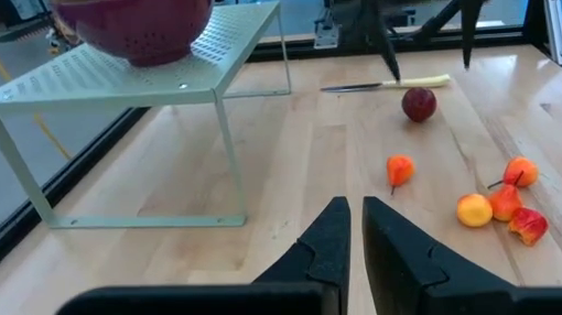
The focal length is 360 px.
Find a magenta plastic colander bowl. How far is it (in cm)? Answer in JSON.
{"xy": [143, 26], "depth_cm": 30.1}
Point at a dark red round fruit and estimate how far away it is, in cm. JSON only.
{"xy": [418, 99], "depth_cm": 48.4}
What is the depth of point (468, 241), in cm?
32.3
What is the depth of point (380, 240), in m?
0.082
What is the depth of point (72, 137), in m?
2.336
